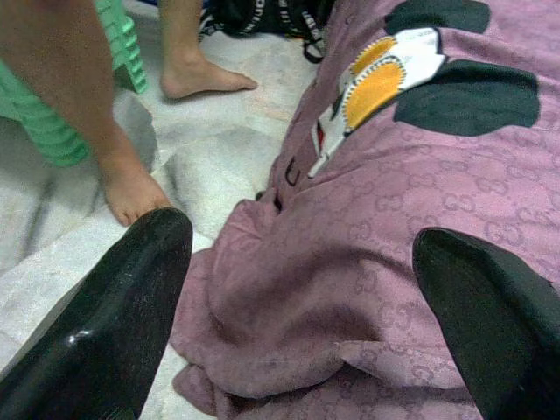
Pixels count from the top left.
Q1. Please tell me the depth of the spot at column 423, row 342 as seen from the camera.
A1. It's 6.3 inches away.

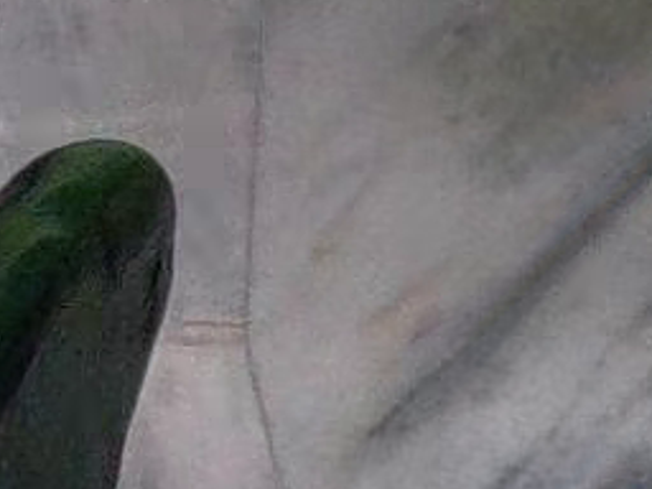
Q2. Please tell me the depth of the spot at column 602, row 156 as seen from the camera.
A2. It's 24.9 inches away.

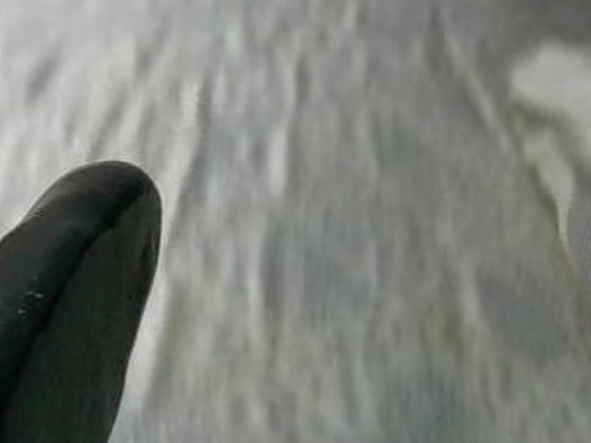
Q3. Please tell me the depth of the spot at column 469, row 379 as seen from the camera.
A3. It's 16.9 inches away.

